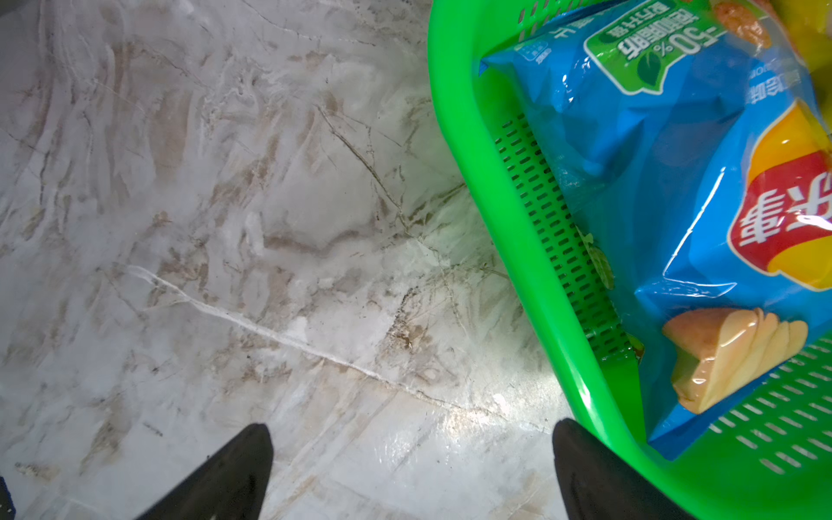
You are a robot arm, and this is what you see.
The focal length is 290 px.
Question: Which side of the gripper jaws is the blue chip bag at pixel [665, 94] on in the image, right or left?
Answer: right

Question: Moving the gripper 4 centimeters ahead, are its fingertips carried past the blue chip bag at pixel [665, 94]?
Answer: no

Question: Which horizontal way, in image terms, does the green basket at pixel [755, 468] need to be moved to align with the gripper?
Answer: left

Question: Compared with the green basket at pixel [755, 468], is the blue chip bag at pixel [665, 94] down or up in the picture?
Answer: up

